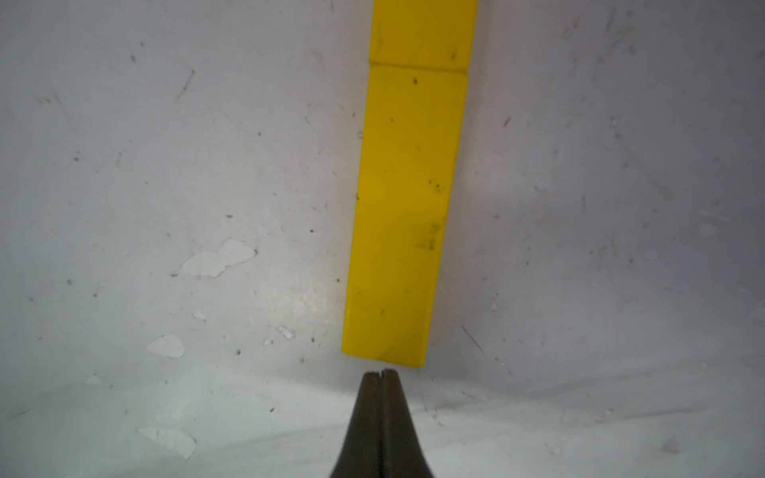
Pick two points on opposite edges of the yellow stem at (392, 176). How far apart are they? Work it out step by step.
Actual size ≈ 3.0 cm
Edge pixels: (359, 172), (451, 184)
Apparent size = √((451 − 359)² + (184 − 172)²) = 93 px
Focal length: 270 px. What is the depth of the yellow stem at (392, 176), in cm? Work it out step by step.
Depth = focal length × actual size ÷ apparent size = 270 × 3.0 ÷ 93 = 8.7 cm
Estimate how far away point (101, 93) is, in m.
0.11
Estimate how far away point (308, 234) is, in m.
0.11
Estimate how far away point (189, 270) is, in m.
0.11
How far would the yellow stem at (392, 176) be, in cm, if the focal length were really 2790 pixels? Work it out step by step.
Depth = focal length × actual size ÷ apparent size = 2790 × 3.0 ÷ 93 = 90.0 cm
